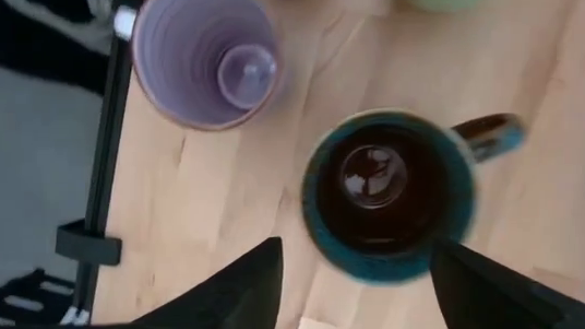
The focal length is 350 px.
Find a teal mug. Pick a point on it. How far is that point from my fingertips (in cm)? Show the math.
Where the fingertips would meet: at (361, 248), depth ≈ 10.9 cm
Teal mug: at (391, 197), depth ≈ 29.9 cm
Forward = object depth - fingertip depth = 29.9 - 10.9 = 19.0 cm
Right of the fingertips ≈ 4.4 cm
Down from the fingertips ≈ -1.1 cm
Total distance = √(forward² + right² + down²) = √(19.0² + 4.4² + (-1.1)²) = 19.5 cm
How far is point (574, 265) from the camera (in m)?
0.310
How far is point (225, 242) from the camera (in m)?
0.320
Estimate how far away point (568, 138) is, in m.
0.291
